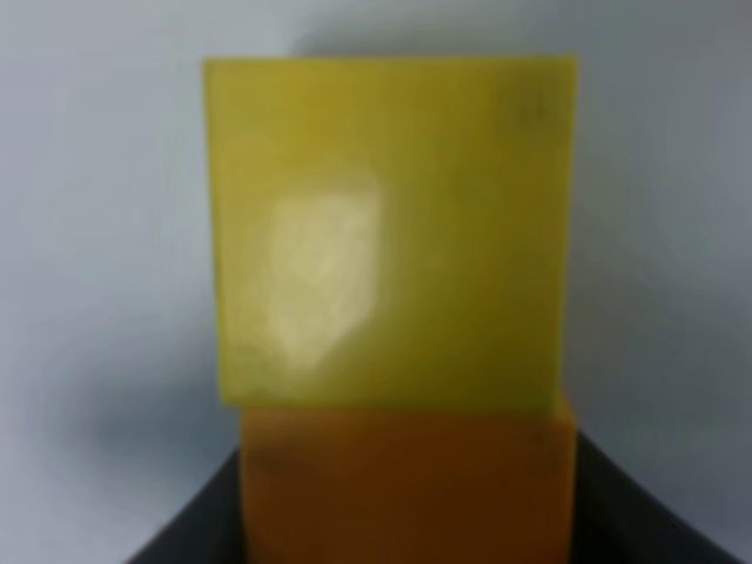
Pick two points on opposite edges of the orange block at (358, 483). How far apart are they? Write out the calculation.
Real size: about 4.6 cm
Edge pixels: (241, 483), (572, 483)
Size in pixels = 572 - 241 = 331 px
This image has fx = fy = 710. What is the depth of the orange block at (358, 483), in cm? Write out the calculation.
Depth = focal length * real size / size in pixels = 710 * 4.6 / 331 = 9.9 cm
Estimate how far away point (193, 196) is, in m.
0.126
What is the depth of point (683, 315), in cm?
12.3
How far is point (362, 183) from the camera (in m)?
0.090
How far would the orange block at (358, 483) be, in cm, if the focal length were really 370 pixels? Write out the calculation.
Depth = focal length * real size / size in pixels = 370 * 4.6 / 331 = 5.1 cm
